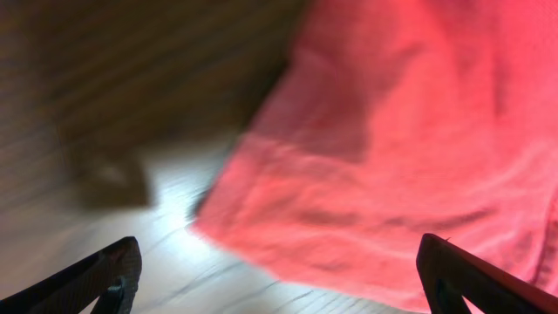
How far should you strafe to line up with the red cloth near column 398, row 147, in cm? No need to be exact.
Right 6 centimetres
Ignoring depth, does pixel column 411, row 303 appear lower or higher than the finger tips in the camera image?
Lower
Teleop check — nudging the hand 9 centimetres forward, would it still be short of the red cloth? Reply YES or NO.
NO
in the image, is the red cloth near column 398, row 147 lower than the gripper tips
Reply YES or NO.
NO
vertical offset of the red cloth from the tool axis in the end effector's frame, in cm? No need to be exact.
Up 2 centimetres
